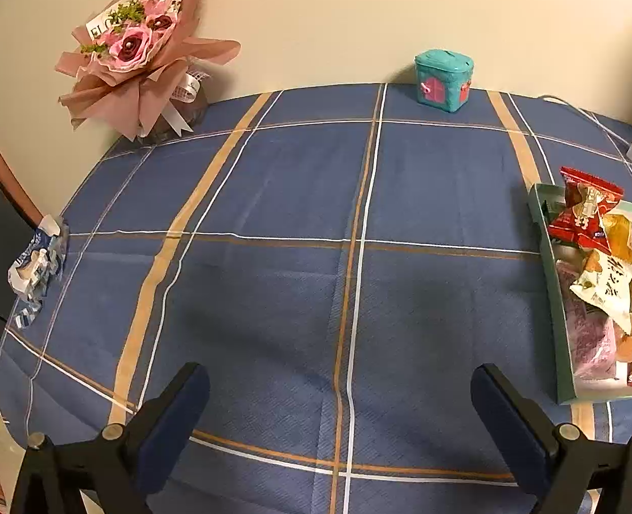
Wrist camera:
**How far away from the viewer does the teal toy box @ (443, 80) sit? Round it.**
About 38 centimeters.

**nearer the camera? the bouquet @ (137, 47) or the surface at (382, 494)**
The surface at (382, 494).

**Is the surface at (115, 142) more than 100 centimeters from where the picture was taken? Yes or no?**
No.

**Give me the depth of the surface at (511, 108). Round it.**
About 41 centimeters.

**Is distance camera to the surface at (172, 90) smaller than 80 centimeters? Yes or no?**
Yes.

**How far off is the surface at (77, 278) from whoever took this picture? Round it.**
About 37 centimeters.

